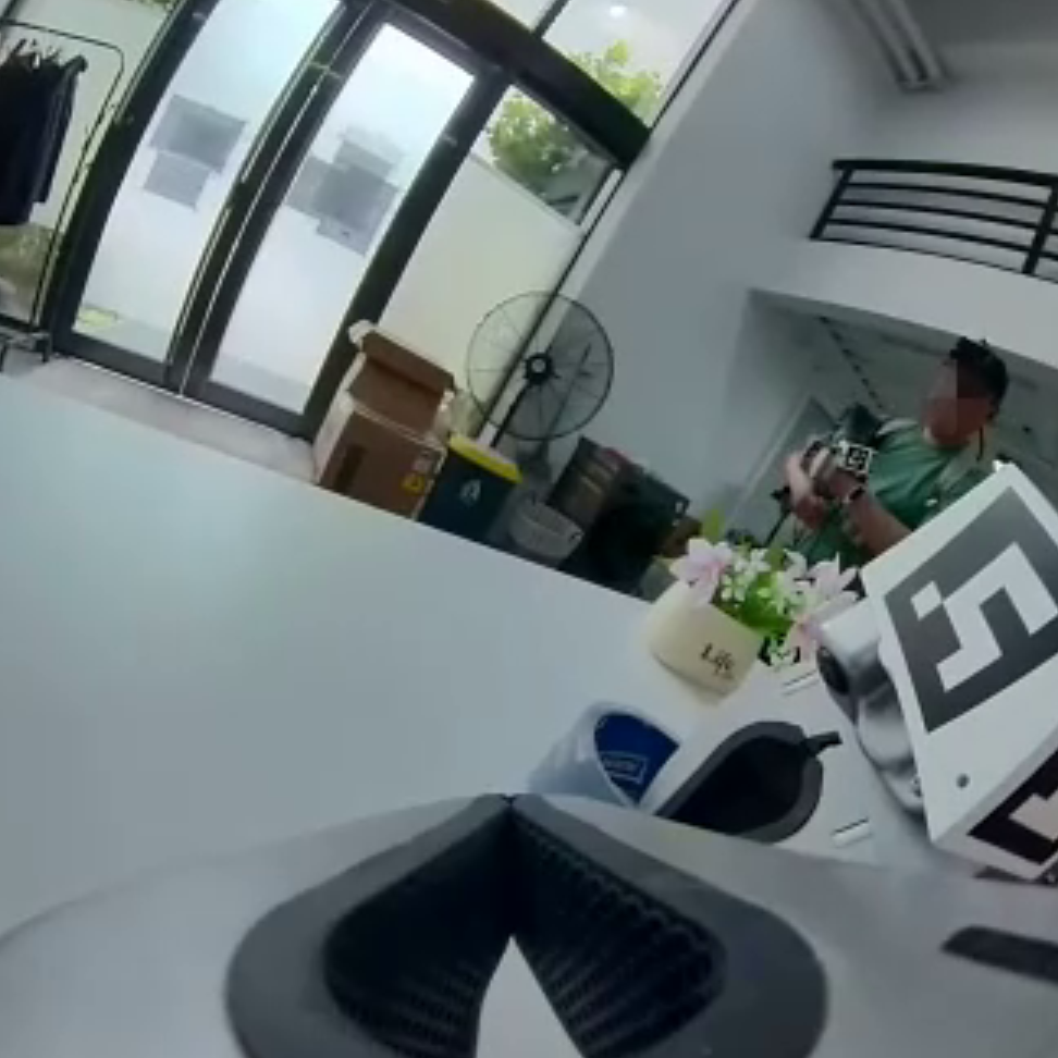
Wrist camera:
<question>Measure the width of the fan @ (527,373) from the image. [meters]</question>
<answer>0.86 m</answer>
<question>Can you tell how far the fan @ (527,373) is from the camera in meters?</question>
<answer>2.47 m</answer>
